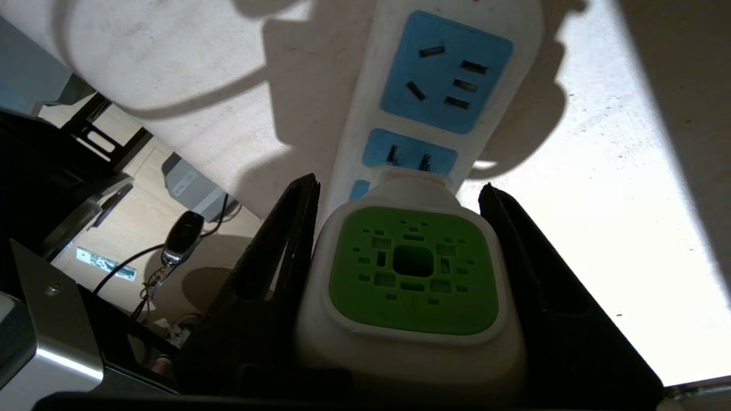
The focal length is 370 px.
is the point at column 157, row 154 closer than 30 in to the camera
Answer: No
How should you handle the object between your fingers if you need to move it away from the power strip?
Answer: Grip it firmly by its white sides and pull it gently straight away from the strip, without twisting.
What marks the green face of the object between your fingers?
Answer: Small squares and rectangles around a dark central hole
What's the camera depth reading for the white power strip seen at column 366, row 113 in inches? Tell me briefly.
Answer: Depth: 5.3 in.
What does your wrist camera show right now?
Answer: My black gripper fingers are on either side of a white plug-like object with a green face, next to a white power strip on a pale surface, with cables and other items off to the left.
